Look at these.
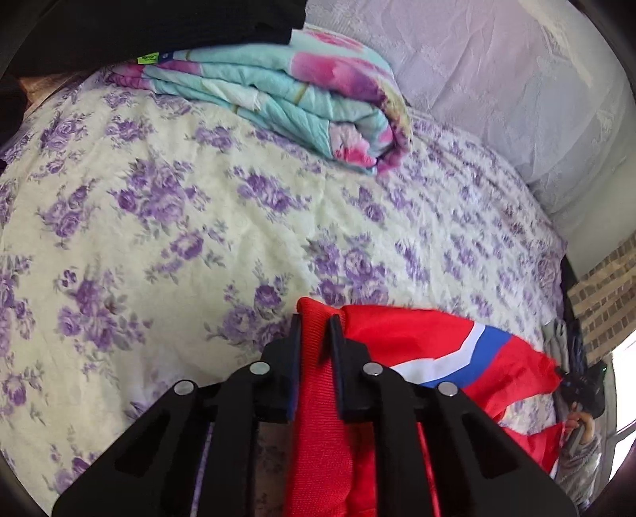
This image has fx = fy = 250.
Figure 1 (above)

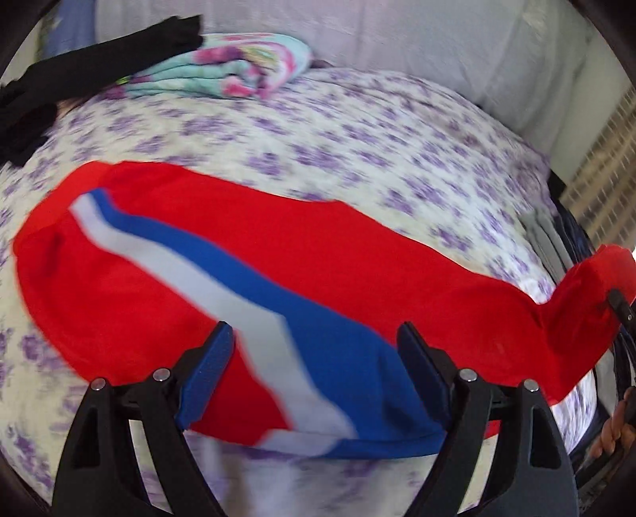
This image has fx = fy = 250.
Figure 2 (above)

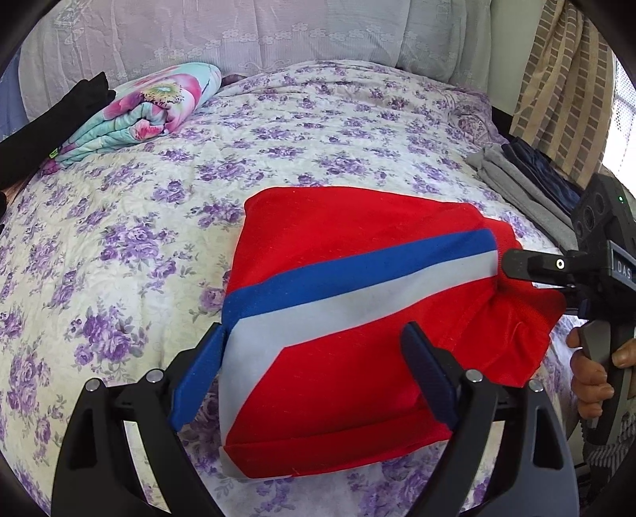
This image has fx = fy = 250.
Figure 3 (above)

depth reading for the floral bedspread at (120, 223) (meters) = 0.181
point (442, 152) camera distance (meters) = 0.436
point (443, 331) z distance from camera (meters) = 0.113
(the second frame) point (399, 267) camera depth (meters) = 0.187
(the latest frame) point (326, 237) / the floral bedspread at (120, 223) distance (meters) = 0.202
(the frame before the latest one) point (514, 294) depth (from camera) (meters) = 0.193
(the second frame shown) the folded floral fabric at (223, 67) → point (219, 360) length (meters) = 0.462
